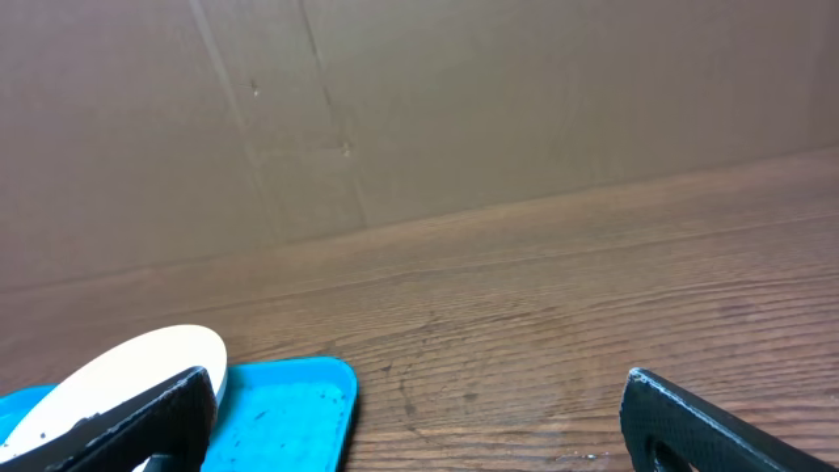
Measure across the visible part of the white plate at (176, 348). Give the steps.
Actual span ~ 17.6 cm
Opposite edges: (34, 408), (225, 355)
Span in pixels = sqrt((225 - 34)**2 + (408 - 355)**2) = 198 px
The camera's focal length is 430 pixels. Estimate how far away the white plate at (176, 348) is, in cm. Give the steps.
Depth = focal length * actual span / span in pixels = 430 * 17.6 / 198 = 38.2 cm
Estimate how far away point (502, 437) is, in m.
0.284
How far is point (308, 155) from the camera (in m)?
0.613
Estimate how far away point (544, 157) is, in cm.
58.4
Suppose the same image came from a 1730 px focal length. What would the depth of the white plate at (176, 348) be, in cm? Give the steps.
Depth = focal length * actual span / span in pixels = 1730 * 17.6 / 198 = 153.8 cm
